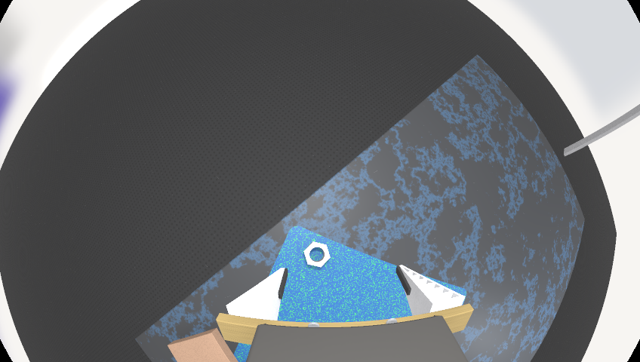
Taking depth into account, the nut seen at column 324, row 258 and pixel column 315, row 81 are 1329 mm apart.
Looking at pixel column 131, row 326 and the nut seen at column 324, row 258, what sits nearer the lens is the nut seen at column 324, row 258.
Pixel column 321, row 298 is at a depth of 346 mm.
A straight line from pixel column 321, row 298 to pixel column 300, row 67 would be 1488 mm long.
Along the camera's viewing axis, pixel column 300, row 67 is 1433 mm out.
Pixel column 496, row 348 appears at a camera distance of 319 mm.
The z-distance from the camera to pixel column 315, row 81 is 1404 mm.
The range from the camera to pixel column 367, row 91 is 1415 mm.
